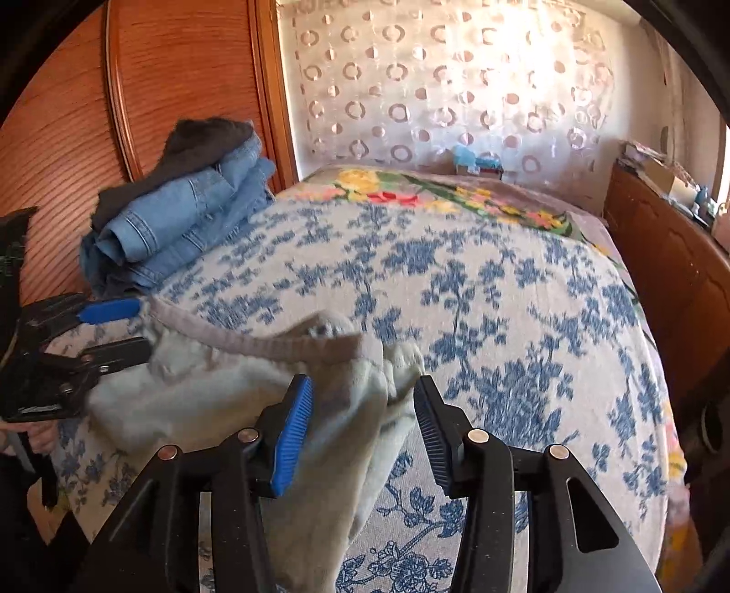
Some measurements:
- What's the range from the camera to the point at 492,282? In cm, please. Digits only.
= 23.1
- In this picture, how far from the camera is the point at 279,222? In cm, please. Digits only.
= 34.5
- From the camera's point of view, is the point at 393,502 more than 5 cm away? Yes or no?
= Yes
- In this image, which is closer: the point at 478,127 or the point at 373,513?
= point at 373,513
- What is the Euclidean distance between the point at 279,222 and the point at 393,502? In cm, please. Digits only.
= 33.5
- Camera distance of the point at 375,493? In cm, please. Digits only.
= 11.7
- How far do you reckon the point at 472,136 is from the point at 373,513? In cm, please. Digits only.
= 204.5
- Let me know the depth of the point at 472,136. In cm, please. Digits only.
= 153.2
